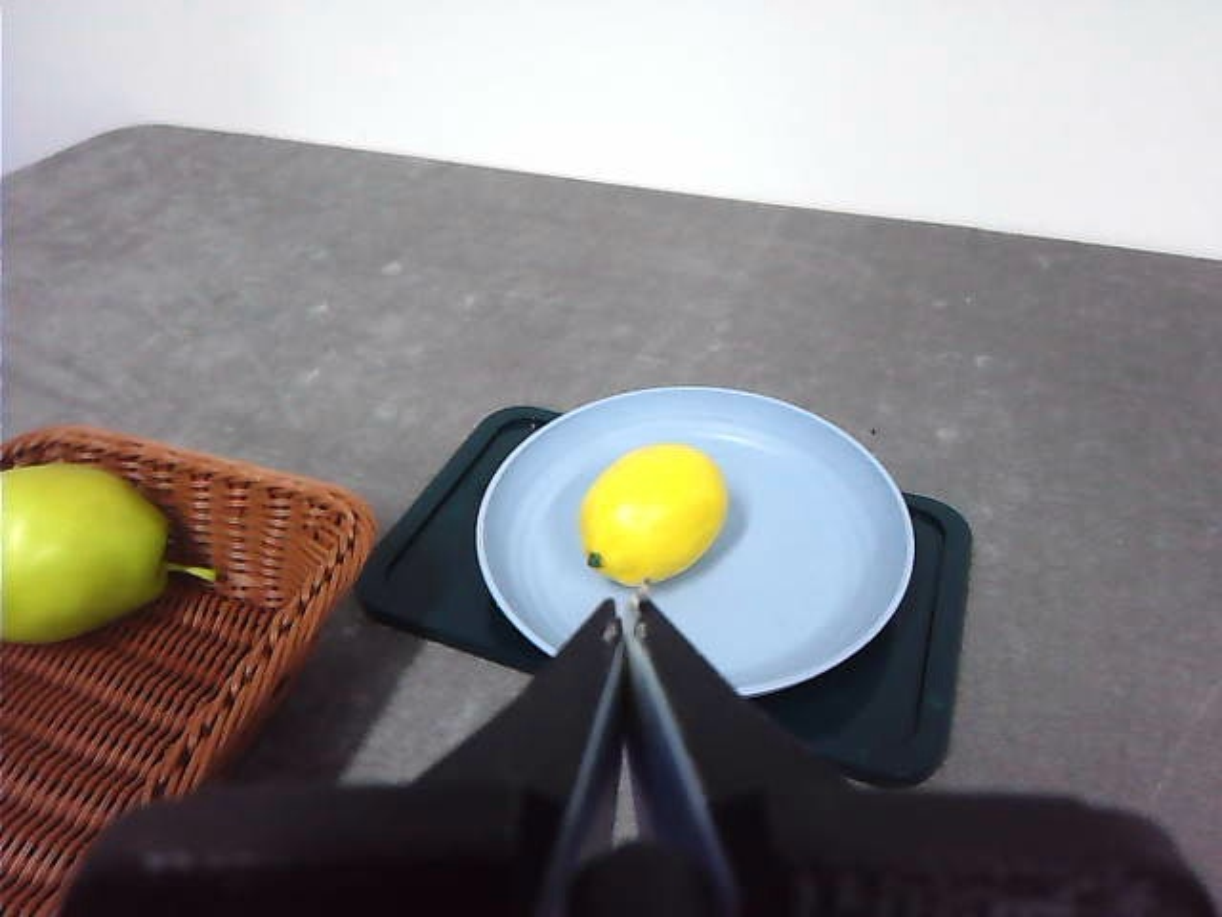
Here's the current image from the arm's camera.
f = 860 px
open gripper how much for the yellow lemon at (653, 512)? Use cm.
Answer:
6.5 centimetres.
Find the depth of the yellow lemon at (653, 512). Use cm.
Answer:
36.2 centimetres.
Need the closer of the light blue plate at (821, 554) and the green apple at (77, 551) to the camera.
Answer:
The green apple.
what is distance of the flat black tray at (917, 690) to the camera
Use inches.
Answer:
13.8 inches.
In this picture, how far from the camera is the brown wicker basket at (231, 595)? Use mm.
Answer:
388 millimetres.
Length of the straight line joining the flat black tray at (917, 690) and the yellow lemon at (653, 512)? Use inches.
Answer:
5.1 inches.
